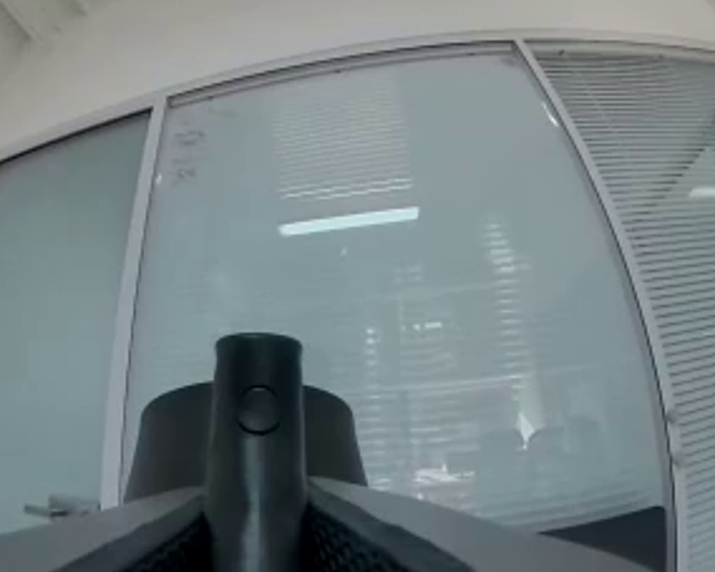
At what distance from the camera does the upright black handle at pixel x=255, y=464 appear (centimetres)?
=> The upright black handle at pixel x=255, y=464 sits about 8.5 cm away.
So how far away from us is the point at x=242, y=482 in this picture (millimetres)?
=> Depth: 84 mm.
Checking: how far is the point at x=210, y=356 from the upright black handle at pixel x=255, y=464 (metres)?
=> That's roughly 0.834 m.
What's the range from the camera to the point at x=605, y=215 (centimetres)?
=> The depth is 94.1 cm.
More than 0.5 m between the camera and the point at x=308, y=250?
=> Yes.
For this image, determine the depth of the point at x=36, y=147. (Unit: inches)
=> Its depth is about 48.2 in.
